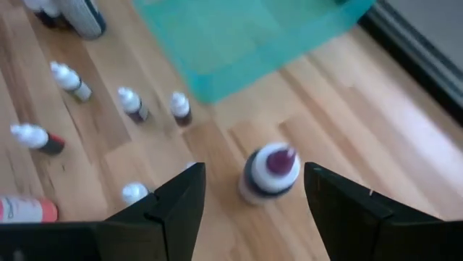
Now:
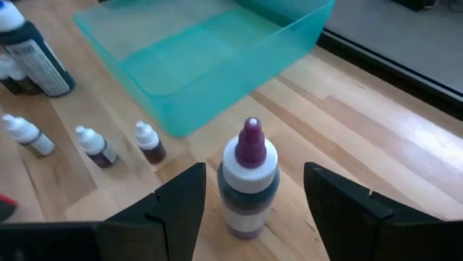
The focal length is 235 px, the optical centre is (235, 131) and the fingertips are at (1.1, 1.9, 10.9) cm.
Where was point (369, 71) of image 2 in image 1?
[397, 61]
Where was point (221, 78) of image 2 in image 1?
[255, 59]
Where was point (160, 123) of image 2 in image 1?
[191, 89]
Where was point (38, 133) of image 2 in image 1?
[79, 82]
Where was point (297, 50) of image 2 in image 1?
[335, 30]
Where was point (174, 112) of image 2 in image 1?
[207, 86]
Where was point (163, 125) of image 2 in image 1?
[193, 92]
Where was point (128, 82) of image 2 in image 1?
[165, 44]
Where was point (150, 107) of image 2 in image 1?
[184, 74]
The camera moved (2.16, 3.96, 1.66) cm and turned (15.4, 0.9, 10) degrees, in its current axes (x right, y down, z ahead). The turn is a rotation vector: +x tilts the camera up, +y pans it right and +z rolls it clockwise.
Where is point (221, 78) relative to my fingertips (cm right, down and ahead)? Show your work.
Same point in image 1: (255, 59)
Lens distortion: small
Without the rotation = (255, 59) rotated by (-15.4, -0.9, -10) degrees = (244, 122)
Shift in y = 122 - 78 = 44 px
Pixels from centre = 122 - 131 = -9 px
Depth = (focal length * move down - pixels from centre * move ahead) / shift = (235 * 3.96 - (-9) * 1.66) / 44 = (930.6 - (-14.94)) / 44 = 945.54 / 44 = 21.5 cm
Right of the camera = (x - centre x) * depth / focal length = (221 - 235) * 21.5 / 235 = -1.3 cm
Down from the camera = (y - centre y) * depth / focal length = (78 - 131) * 21.5 / 235 = -4.8 cm
From the fingertips = (right, down, depth) - fingertips = (-1.3, -4.8, 21.5) - (1.1, 1.9, 10.9) = (-2.4, -6.7, 10.6) cm
Between the fingers? no
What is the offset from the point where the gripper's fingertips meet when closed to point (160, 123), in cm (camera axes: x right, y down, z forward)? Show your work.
Same point in image 1: (191, 89)
Lens distortion: small
Without the rotation = (191, 89) rotated by (-15.4, -0.9, -10) degrees = (186, 161)
Shift in y = 161 - 123 = 38 px
Pixels from centre = 161 - 131 = 30 px
Depth = (focal length * move down - pixels from centre * move ahead) / shift = (235 * 3.96 - 30 * 1.66) / 38 = (930.6 - 49.8) / 38 = 880.8 / 38 = 23.2 cm
Right of the camera = (x - centre x) * depth / focal length = (160 - 235) * 23.2 / 235 = -7.4 cm
Down from the camera = (y - centre y) * depth / focal length = (123 - 131) * 23.2 / 235 = -0.8 cm
From the fingertips = (right, down, depth) - fingertips = (-7.4, -0.8, 23.2) - (1.1, 1.9, 10.9) = (-8.5, -2.7, 12.3) cm
Between the fingers? no
